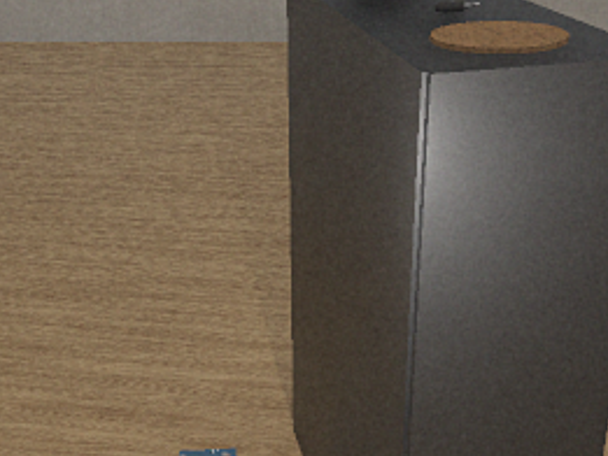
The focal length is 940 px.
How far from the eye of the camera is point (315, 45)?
94.4 centimetres

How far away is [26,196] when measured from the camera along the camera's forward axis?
7.104 feet

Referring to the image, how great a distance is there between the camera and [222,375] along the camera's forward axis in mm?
1420

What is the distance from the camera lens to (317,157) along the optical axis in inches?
38.42

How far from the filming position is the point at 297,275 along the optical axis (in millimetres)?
1154
